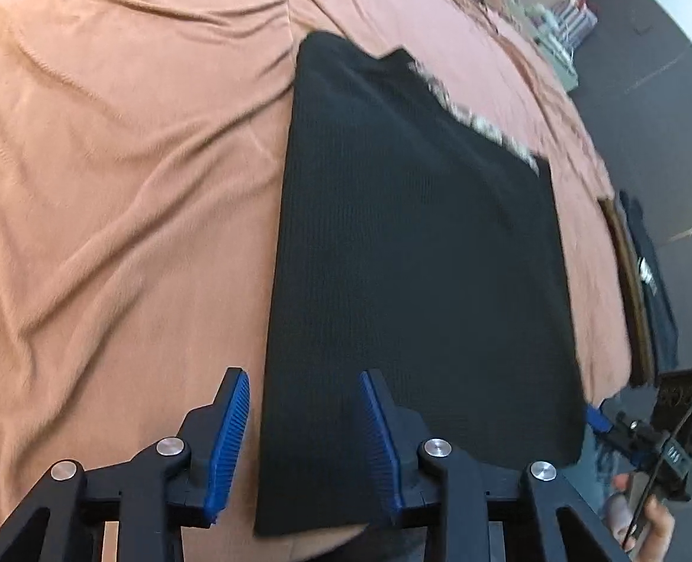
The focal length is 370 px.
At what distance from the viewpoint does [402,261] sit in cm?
20.4

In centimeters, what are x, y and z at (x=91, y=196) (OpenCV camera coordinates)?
(-11.5, -4.0, 13.4)

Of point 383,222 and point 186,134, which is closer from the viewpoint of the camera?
point 186,134

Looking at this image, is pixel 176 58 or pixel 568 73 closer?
pixel 176 58

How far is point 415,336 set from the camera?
0.192m

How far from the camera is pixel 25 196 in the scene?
0.114 meters

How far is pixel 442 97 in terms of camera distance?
1.018 feet

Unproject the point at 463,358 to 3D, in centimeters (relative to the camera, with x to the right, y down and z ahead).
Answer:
(7.0, 4.5, 20.4)

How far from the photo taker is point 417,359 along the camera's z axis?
0.188 meters

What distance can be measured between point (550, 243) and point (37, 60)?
17.90 inches

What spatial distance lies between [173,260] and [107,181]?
0.172 feet

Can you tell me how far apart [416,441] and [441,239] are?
6.45 inches

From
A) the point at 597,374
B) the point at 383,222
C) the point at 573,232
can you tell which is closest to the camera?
the point at 383,222

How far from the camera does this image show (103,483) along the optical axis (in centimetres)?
5.5

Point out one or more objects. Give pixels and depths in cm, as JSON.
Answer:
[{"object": "orange-brown bedspread", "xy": [60, 168], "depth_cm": 12.8}, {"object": "black garment", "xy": [416, 258], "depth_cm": 21.0}]

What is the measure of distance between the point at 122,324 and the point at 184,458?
0.284 feet

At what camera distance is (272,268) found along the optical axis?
179mm

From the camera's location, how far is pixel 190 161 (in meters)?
0.169
